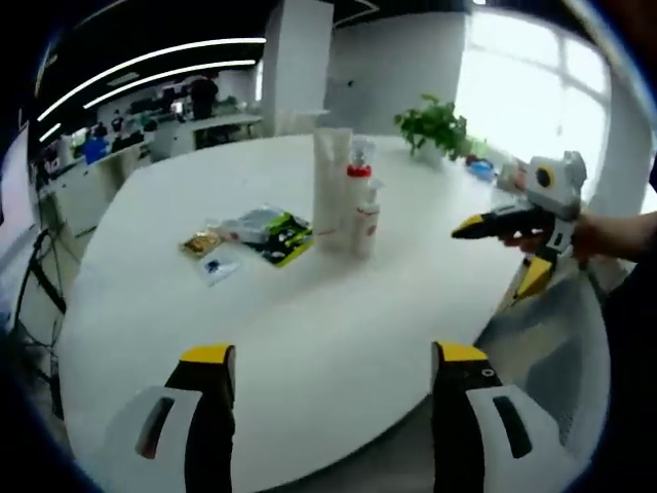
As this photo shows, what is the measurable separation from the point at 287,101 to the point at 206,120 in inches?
45.45

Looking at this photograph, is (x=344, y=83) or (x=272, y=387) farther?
(x=344, y=83)

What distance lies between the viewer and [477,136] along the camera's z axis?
1.768 metres

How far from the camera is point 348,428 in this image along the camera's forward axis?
0.502 ft

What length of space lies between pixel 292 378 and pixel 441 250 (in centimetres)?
34.5

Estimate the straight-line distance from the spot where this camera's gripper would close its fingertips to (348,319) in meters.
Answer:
0.140

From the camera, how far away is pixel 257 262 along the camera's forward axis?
1.046 feet

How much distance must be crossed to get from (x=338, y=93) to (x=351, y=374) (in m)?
3.877

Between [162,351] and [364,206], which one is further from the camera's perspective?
[364,206]

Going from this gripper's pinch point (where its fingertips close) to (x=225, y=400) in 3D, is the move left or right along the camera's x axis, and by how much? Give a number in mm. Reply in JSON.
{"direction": "left", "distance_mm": 41}

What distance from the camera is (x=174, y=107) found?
2971 millimetres

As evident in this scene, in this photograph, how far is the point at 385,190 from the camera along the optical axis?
1.913 ft

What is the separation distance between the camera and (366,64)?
237.5cm

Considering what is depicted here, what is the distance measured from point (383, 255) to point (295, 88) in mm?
2933

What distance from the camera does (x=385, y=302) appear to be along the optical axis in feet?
0.925

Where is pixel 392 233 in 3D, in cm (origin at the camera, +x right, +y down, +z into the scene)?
(11.5, -2.4, 41.4)

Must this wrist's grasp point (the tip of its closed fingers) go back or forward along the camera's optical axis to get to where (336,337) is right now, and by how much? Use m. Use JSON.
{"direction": "forward", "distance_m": 0.112}

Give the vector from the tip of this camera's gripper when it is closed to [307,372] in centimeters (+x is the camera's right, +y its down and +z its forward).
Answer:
(-2.5, 8.1, 7.5)

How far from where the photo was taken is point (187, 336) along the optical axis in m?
0.205

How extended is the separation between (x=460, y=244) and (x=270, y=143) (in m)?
0.920

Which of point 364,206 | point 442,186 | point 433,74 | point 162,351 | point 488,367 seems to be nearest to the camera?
point 488,367

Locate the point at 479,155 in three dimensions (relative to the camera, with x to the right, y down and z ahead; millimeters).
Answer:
(1121, -692, 1295)

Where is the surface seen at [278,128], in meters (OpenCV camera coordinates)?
(-0.733, -1.563, 2.563)

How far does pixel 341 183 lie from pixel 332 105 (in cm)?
374.1

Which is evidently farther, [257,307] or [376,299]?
[376,299]

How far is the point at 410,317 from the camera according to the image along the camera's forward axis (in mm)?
264

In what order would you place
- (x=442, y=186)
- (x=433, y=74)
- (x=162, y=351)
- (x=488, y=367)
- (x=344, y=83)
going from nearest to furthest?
(x=488, y=367)
(x=162, y=351)
(x=442, y=186)
(x=433, y=74)
(x=344, y=83)
